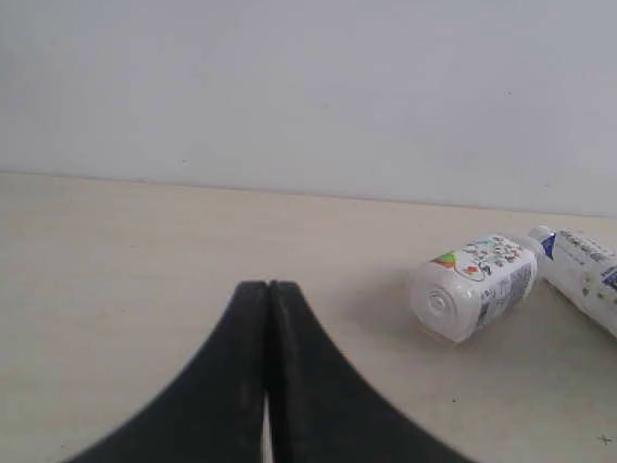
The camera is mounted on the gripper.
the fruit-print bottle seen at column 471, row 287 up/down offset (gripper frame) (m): 0.173 down
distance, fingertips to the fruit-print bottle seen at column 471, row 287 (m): 0.379
